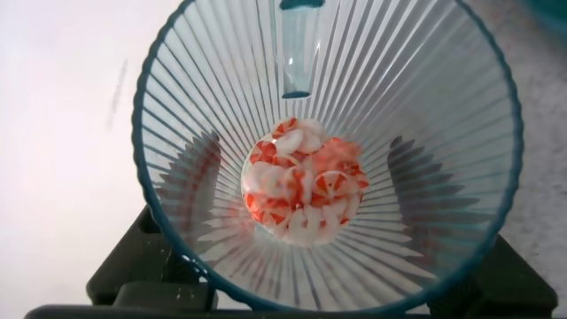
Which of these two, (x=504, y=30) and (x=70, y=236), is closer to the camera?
(x=504, y=30)

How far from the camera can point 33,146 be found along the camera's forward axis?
14.12 inches

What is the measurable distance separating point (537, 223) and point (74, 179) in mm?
448

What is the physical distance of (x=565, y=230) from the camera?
18.8 cm

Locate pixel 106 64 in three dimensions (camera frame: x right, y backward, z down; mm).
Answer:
(-210, -349, -116)

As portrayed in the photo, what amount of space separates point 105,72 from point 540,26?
1.391 feet

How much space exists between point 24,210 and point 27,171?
0.048 metres

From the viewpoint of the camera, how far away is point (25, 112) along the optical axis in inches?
14.49

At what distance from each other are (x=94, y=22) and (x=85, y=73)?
0.068m

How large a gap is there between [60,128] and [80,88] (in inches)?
2.18

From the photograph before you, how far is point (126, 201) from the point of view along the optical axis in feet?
1.048

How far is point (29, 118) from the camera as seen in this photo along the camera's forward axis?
366 millimetres

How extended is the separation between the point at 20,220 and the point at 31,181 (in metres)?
0.049

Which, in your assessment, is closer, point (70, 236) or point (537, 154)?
point (537, 154)

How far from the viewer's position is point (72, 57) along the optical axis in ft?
1.190

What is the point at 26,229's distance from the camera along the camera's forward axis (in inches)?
13.66

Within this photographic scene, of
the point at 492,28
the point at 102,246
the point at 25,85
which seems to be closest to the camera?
the point at 492,28

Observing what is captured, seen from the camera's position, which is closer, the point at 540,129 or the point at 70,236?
the point at 540,129

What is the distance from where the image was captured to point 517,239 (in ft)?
0.676

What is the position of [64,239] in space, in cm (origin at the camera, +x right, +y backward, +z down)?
(-25.2, -33.3, 9.6)

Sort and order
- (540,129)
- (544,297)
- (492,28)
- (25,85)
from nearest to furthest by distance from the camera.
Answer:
(544,297) < (540,129) < (492,28) < (25,85)

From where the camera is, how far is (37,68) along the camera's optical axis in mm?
373

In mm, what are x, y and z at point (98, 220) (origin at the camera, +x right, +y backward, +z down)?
(-205, -325, 71)
